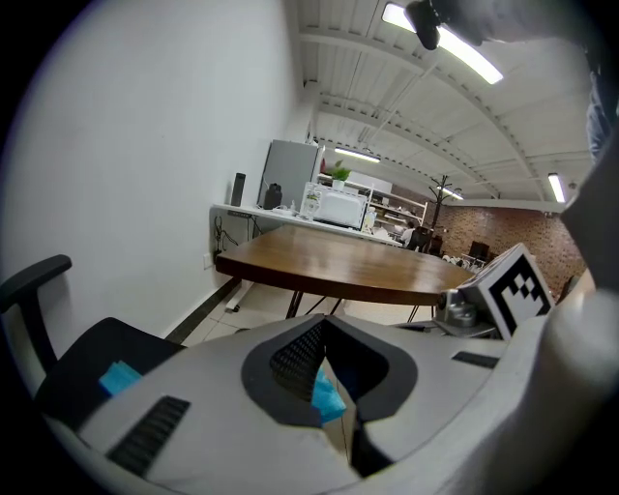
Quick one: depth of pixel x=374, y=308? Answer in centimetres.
~142.4 cm.

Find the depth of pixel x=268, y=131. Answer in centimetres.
~114.0 cm.

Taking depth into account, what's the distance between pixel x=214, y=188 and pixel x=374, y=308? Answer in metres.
~1.738 m.

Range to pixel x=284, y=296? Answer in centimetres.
~132.6 cm.

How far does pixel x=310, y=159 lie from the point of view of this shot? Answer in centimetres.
~132.8 cm.

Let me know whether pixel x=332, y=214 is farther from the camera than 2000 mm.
No.

